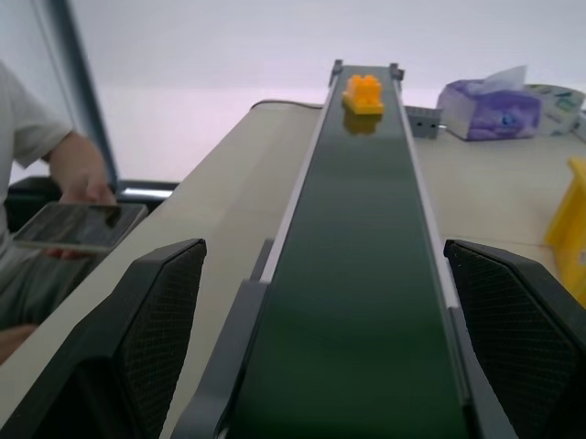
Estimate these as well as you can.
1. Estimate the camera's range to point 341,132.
33.0 cm.
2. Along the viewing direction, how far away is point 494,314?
7.9 cm.
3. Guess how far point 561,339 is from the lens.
6.0 cm.
